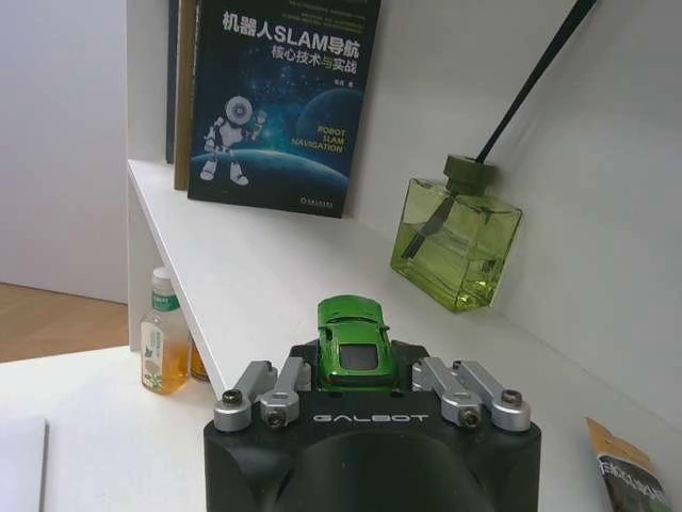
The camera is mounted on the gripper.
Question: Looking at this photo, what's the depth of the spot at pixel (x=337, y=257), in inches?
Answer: Approximately 16.0 in.

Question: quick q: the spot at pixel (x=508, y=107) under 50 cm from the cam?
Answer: Yes.

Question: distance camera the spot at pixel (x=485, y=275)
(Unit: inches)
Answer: Approximately 13.2 in.

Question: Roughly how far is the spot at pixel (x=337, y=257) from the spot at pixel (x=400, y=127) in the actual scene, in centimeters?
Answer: Approximately 15.5 cm.

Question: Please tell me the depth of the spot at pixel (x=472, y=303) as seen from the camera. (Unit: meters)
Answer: Approximately 0.343 m.

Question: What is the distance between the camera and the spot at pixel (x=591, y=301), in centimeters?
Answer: Approximately 28.3 cm.

